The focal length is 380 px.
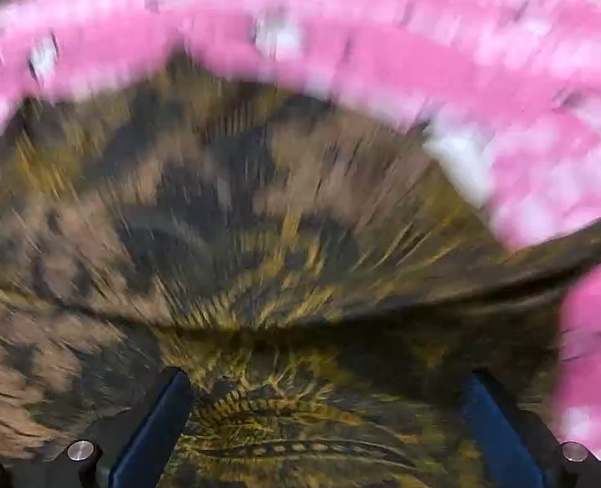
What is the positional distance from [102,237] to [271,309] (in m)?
0.084

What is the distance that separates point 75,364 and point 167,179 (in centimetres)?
8.5

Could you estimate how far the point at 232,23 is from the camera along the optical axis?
19.1 cm

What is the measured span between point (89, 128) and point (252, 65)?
0.091 meters

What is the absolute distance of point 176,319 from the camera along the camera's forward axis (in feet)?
0.405

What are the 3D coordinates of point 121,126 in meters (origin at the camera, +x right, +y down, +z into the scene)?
(-0.088, -0.058, 0.167)

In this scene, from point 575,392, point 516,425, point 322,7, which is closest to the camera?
point 516,425

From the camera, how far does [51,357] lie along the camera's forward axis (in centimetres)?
12.8

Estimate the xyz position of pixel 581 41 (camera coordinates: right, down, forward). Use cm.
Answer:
(20.2, -15.4, 19.3)

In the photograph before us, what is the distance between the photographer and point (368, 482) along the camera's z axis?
0.308ft

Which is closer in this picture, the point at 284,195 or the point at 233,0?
the point at 284,195

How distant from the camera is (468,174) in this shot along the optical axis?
15.6 cm

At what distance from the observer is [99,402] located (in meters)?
0.118

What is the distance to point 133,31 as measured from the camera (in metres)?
0.198

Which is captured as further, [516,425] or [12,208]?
[12,208]

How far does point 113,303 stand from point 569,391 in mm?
179

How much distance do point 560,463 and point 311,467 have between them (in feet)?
0.231

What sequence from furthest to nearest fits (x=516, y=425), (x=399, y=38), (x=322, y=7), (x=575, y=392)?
(x=322, y=7), (x=399, y=38), (x=575, y=392), (x=516, y=425)

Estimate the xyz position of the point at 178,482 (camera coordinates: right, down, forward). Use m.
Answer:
(-0.041, 0.076, 0.100)

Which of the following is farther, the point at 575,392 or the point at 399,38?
the point at 399,38

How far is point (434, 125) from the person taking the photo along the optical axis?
16.3 cm

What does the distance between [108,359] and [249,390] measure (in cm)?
5.8

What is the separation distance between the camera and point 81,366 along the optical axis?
0.412 ft
